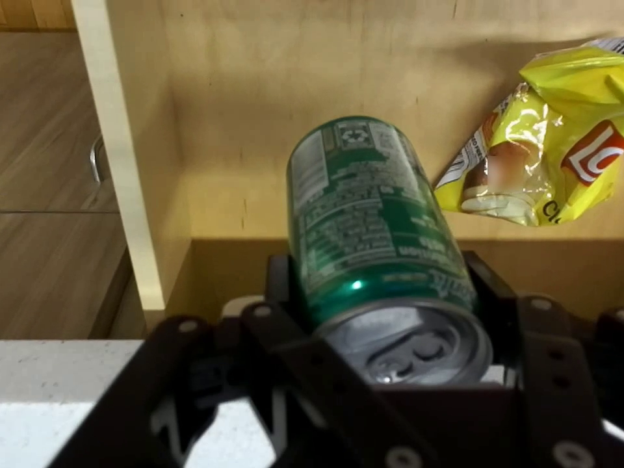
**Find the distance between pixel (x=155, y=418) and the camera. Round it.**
About 3 inches.

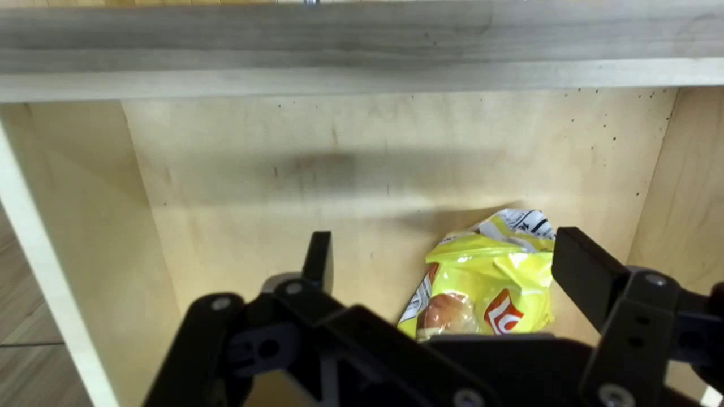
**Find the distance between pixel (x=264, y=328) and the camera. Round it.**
About 4 inches.

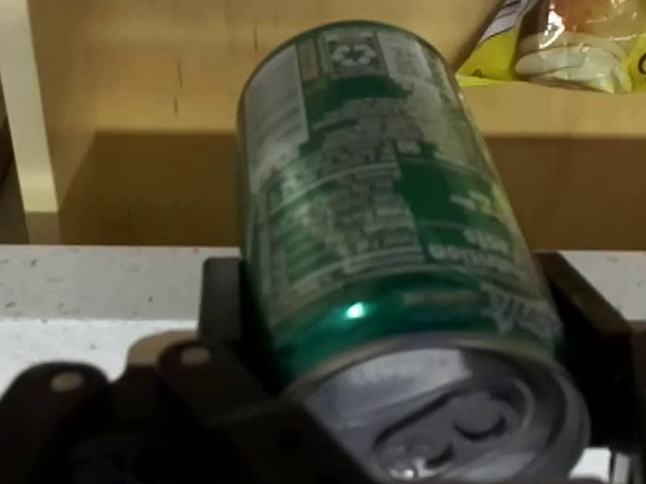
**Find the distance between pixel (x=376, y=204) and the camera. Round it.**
About 5 inches.

